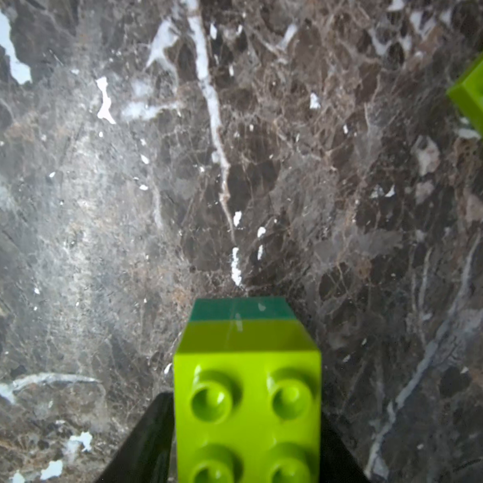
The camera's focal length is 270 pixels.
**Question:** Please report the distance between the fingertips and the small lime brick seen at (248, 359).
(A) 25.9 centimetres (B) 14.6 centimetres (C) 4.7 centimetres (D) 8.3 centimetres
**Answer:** C

